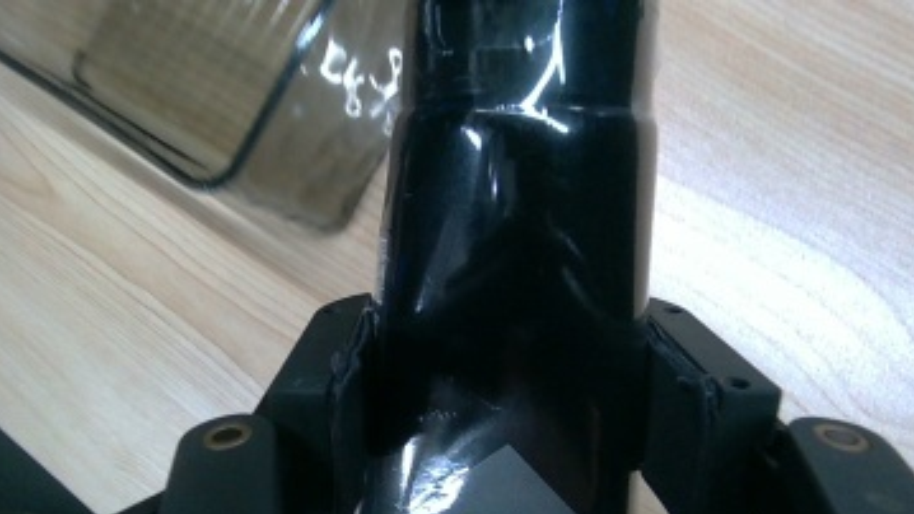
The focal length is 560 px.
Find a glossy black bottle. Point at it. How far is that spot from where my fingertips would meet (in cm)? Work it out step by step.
Where the fingertips would meet: at (493, 337), depth ≈ 11.2 cm
Glossy black bottle: at (507, 362), depth ≈ 7.9 cm
Forward = object depth − fingertip depth = 7.9 − 11.2 = -3.3 cm
Right of the fingertips ≈ -0.1 cm
Down from the fingertips ≈ 0.2 cm
Distance = √(forward² + right² + down²) = √((-3.3)² + (-0.1)² + 0.2²) = 3.3 cm
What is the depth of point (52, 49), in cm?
24.6
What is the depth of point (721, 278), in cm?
18.4
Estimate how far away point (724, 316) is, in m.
0.183
